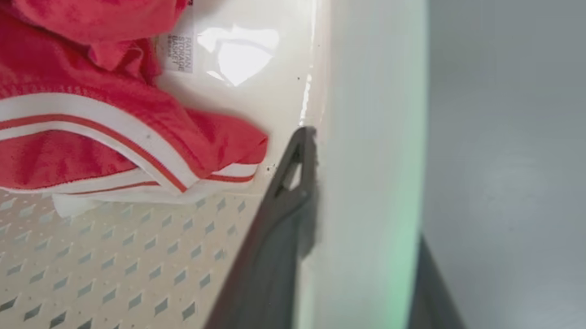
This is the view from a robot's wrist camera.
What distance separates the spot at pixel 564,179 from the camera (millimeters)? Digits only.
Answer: 282
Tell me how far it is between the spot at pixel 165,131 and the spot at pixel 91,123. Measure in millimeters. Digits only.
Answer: 37
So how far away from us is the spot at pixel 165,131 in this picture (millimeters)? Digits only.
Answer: 220
